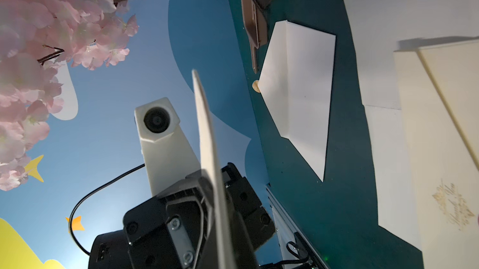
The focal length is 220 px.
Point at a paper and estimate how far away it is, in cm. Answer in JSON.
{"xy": [390, 154], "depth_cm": 20.4}
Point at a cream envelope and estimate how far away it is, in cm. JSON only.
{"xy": [464, 82], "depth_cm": 13.4}
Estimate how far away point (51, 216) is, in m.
0.677
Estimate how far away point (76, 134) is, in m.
0.662
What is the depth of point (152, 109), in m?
0.177
